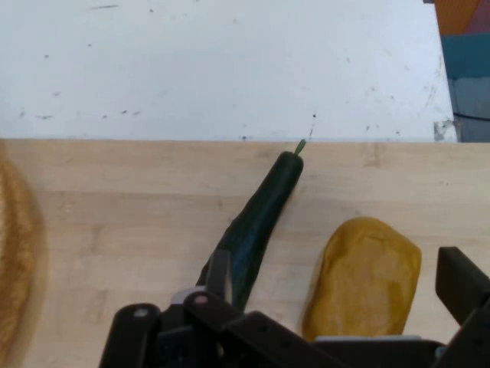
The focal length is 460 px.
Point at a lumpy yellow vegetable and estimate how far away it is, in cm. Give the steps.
Location: (366, 284)
Opposite edges: (320, 272), (411, 301)
Size in pixels = sqrt((411 - 320)**2 + (301 - 272)**2) = 96 px
True size ~ 5.4 cm
Distance from the camera = focal length * true size / size in pixels = 460 * 5.4 / 96 = 25.9 cm
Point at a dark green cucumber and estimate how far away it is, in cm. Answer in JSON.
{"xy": [246, 238], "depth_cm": 29.5}
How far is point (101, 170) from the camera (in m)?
0.37
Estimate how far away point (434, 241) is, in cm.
31.9
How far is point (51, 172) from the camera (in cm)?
37.8
